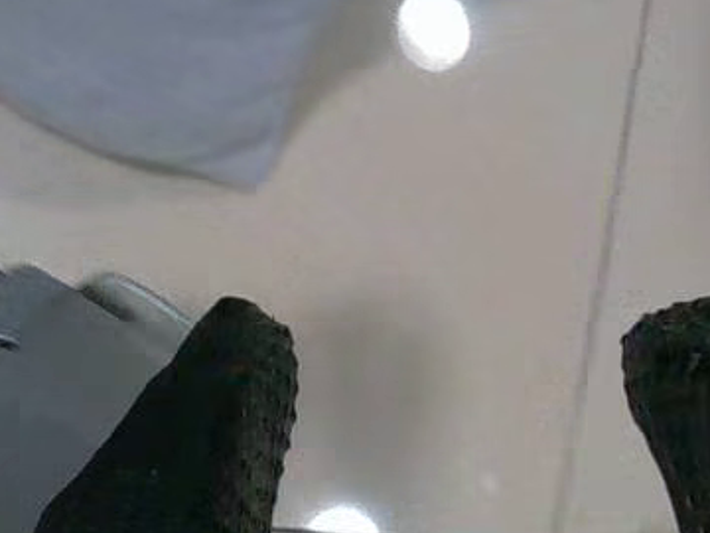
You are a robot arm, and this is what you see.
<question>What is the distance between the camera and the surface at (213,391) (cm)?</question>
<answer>7.8 centimeters</answer>
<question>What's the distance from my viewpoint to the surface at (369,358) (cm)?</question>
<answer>51.4 centimeters</answer>
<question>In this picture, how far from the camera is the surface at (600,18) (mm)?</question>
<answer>582 millimeters</answer>
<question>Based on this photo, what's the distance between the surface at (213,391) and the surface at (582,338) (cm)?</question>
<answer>52.9 centimeters</answer>
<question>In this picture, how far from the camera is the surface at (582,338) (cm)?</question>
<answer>57.3 centimeters</answer>
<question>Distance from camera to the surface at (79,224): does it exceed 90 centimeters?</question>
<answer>No</answer>
